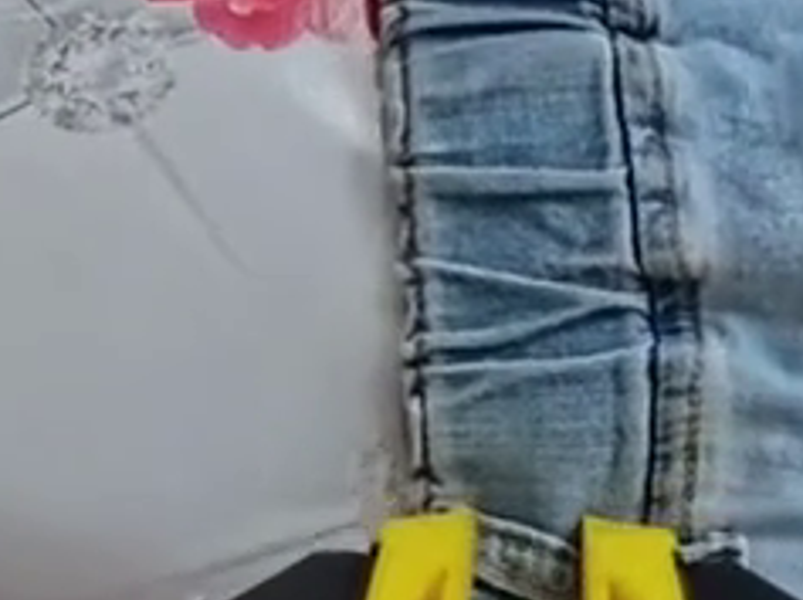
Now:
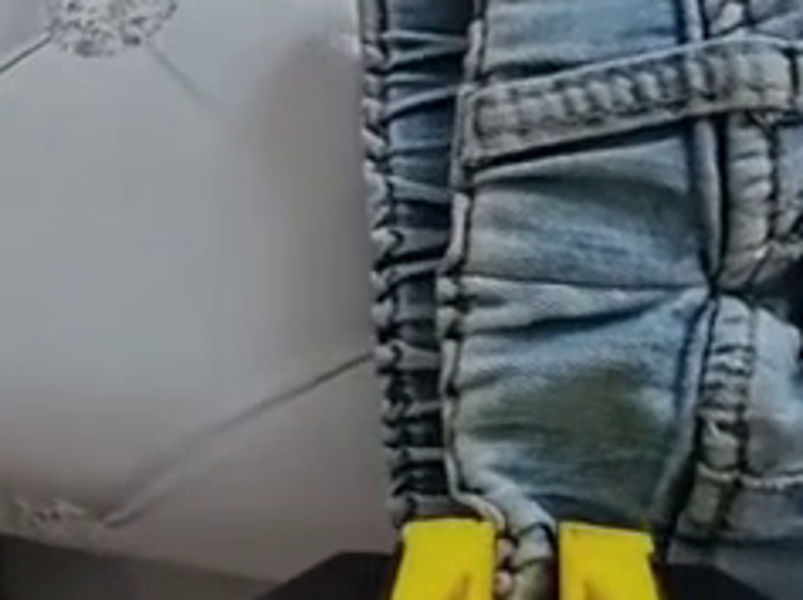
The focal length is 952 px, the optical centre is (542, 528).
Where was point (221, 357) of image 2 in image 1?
[182, 501]
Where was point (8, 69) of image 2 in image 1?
out of view
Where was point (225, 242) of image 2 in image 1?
[198, 373]
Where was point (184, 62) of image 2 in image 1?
[176, 153]
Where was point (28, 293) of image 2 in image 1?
out of view
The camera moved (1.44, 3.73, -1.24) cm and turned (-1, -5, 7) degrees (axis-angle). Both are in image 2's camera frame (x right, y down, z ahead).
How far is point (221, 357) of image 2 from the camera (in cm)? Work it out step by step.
Same point in image 1: (182, 501)
Lens distortion: too large to triangulate
Depth ≈ 20.4 cm
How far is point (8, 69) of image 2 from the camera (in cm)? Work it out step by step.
Same point in image 1: out of view, so can't triangulate
Depth ≈ 19.9 cm
